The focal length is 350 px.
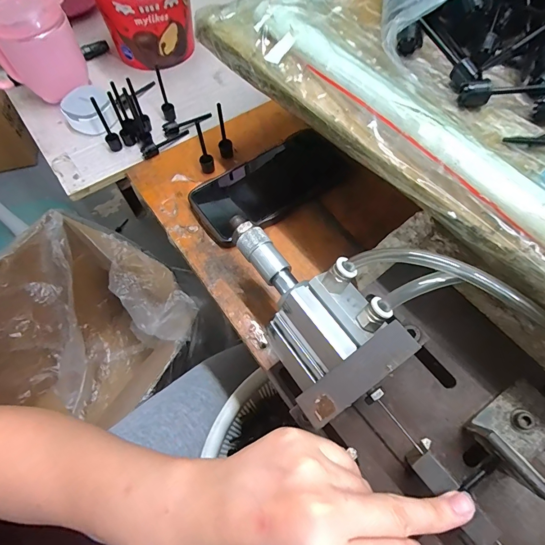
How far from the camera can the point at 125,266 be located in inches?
26.18

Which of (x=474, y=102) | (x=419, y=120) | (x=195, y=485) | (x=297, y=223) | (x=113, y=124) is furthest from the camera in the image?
(x=113, y=124)

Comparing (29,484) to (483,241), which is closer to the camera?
(483,241)

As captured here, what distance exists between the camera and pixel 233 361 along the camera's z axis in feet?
1.69

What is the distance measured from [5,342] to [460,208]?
89.5cm

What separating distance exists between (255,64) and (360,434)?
0.911 ft

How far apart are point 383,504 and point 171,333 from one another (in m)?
0.49

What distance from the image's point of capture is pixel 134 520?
178 millimetres

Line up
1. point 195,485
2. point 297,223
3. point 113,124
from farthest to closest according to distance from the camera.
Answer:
point 113,124 > point 297,223 > point 195,485

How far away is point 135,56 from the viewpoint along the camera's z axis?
464mm

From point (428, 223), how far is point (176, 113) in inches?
12.58

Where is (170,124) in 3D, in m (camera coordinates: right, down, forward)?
(-0.119, -0.174, 0.410)

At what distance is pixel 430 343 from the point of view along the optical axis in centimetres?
24.2

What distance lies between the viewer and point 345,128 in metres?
0.23

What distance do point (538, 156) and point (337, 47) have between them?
147 millimetres

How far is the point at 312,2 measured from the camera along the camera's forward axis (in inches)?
10.56

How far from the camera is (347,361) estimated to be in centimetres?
18.9

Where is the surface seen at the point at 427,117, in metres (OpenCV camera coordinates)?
(0.089, -0.089, 0.200)

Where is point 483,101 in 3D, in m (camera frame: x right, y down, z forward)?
(0.134, -0.109, 0.222)

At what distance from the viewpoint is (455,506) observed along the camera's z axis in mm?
183

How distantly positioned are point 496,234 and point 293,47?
0.19m

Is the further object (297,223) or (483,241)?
(297,223)

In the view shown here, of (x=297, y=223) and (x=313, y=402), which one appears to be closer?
(x=313, y=402)
